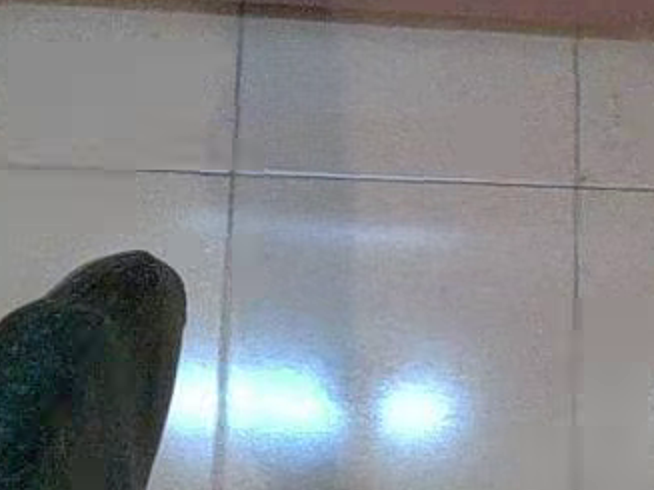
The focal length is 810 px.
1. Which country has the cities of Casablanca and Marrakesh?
Morocco
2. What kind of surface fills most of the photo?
A tiled surface
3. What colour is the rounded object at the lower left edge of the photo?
It is very dark, close to black.
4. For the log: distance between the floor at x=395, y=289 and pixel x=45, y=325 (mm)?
602 mm
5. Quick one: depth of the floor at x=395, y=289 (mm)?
670 mm
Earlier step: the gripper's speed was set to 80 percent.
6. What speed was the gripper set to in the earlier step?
The gripper's speed was set to 80 percent.
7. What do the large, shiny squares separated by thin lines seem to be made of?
Glazed ceramic or porcelain
